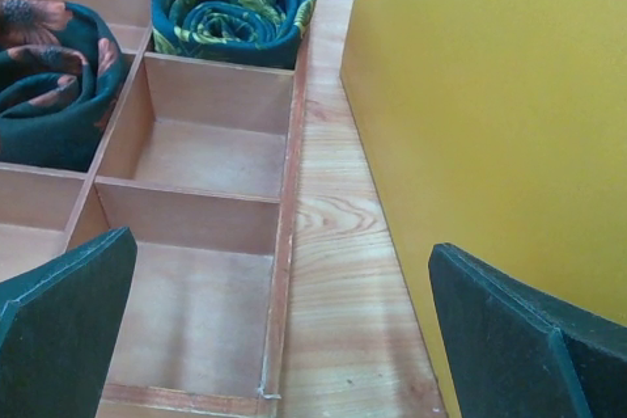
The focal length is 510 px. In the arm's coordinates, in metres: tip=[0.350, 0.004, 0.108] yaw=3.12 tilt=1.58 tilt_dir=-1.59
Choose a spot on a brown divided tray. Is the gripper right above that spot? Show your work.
Brown divided tray: at (195, 167)
Where the gripper would land: (274, 316)
Error right in the image ≈ -0.046 m
Error up in the image ≈ 0.108 m
Image right, in the arm's axes = (cos(yaw), sin(yaw)) = (cos(3.12), sin(3.12)) = (-1.000, 0.022)
Image up, in the arm's axes = (-sin(yaw), cos(yaw)) = (-0.022, -1.000)
Move = error right * image right + error up * image up = -0.046 * (-1.000, 0.022) + 0.108 * (-0.022, -1.000) = (0.044, -0.109) m
New position = tip + move = (0.350, 0.004) + (0.044, -0.109) = (0.394, -0.105) m
Length of the move = sqrt(0.044^2 + (-0.109)^2) = 0.118 m
Lined up (within 0.02 m)? 0.118 >= 0.02, so no
